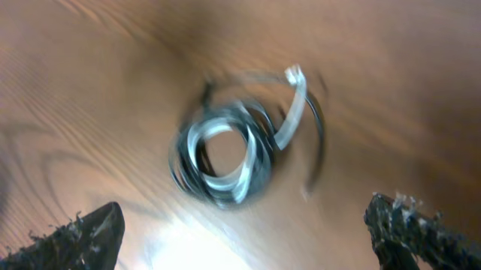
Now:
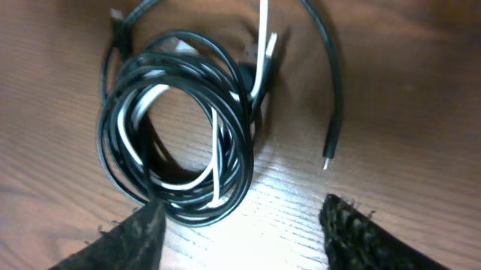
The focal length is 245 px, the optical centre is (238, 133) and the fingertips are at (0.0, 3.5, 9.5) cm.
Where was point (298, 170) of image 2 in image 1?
[287, 198]
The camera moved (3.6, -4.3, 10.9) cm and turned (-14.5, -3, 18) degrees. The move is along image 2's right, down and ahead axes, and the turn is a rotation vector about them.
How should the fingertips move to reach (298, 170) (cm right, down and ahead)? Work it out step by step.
Match in image 1: (287, 198)
Lens distortion: small
Corrected for the turn = (287, 198) rotated by (14.5, 3, -18) degrees = (307, 116)
Shift in y = 116 - 170 = -54 px
Pixels from centre = 116 - 133 = -17 px
Depth = (focal length * move down - pixels from centre * move ahead) / shift = (245 * (-4.3) - (-17) * 10.9) / (-54) = (-1053.5 - (-185.3)) / (-54) = -868.2 / (-54) = 16.1 cm
Right of the camera = (x - centre x) * depth / focal length = (298 - 238) * 16.1 / 245 = 3.9 cm
Down from the camera = (y - centre y) * depth / focal length = (170 - 133) * 16.1 / 245 = 2.4 cm
From the fingertips = (right, down, depth) - fingertips = (3.9, 2.4, 16.1) - (0.0, 3.5, 9.5) = (3.9, -1.1, 6.6) cm
If I closed now, would that point be between the fingertips? no
